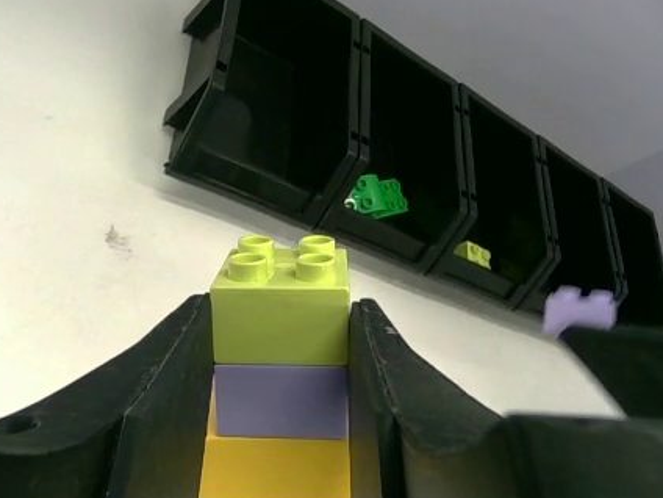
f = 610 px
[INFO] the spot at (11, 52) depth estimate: 373 mm
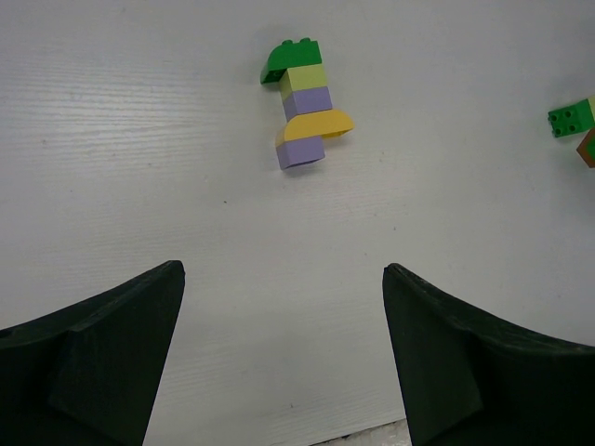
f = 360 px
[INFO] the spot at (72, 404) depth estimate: 76 mm
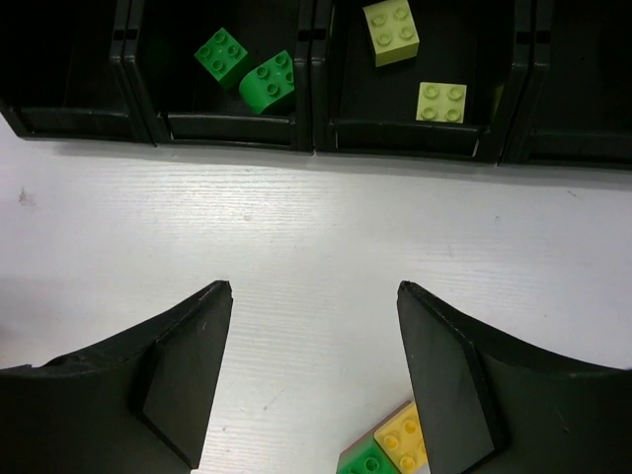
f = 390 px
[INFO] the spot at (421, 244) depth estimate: 279 mm
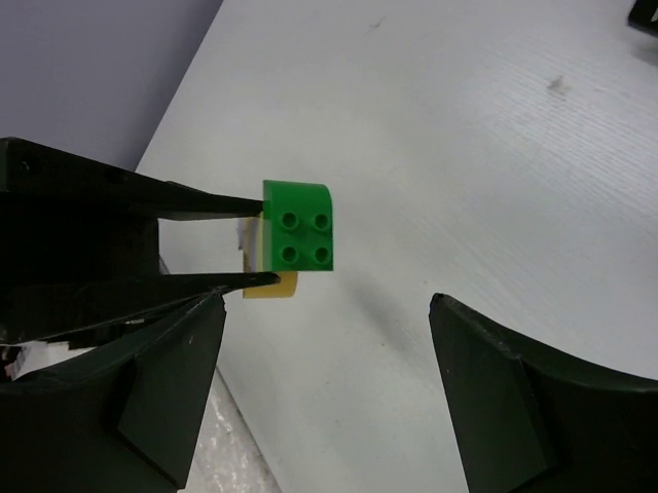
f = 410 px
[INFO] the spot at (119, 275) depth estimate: 210 mm
